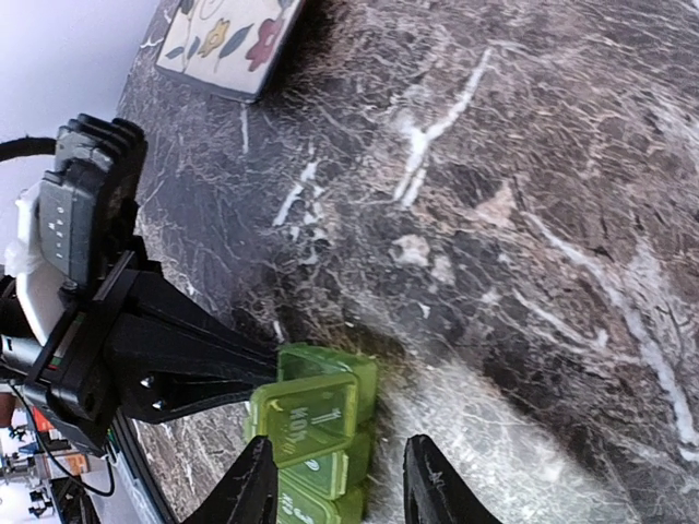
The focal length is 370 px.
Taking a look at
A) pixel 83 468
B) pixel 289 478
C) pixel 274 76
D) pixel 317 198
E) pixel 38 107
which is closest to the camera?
pixel 289 478

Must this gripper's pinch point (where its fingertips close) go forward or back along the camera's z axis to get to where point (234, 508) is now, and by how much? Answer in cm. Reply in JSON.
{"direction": "back", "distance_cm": 3.3}

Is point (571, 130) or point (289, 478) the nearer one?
point (571, 130)

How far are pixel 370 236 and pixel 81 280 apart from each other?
0.110m

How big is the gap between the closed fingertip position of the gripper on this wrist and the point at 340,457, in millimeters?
35

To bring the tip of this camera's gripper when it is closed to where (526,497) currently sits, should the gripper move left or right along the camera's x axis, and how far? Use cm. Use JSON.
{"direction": "right", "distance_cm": 6.4}

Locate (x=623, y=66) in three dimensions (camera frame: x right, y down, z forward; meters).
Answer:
(0.092, -0.064, 0.085)

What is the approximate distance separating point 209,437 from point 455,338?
0.191 metres

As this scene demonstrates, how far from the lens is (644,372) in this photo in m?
0.082

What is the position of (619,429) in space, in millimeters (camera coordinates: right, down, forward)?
(86, 51, 84)

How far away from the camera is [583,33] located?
0.304 feet

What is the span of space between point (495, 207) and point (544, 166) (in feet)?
0.072

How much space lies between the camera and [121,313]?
0.135m

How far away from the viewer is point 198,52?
238 mm

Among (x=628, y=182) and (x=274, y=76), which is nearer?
(x=628, y=182)

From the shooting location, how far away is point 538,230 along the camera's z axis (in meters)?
0.107

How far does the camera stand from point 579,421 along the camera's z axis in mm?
93

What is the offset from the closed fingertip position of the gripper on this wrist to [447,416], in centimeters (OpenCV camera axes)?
(3.9, 0.3, 3.0)

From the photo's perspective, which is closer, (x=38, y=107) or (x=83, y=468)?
(x=38, y=107)

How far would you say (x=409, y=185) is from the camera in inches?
5.46

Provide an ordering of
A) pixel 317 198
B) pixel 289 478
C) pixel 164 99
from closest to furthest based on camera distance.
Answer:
pixel 289 478
pixel 317 198
pixel 164 99

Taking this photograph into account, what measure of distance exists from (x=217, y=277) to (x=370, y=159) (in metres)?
0.123

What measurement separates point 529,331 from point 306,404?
7.4 centimetres

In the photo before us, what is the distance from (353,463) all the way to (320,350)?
46 mm

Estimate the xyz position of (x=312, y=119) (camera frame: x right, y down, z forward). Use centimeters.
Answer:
(-1.3, -7.0, 17.4)

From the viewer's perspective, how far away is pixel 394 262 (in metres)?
0.141

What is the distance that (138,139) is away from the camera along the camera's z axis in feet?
0.332
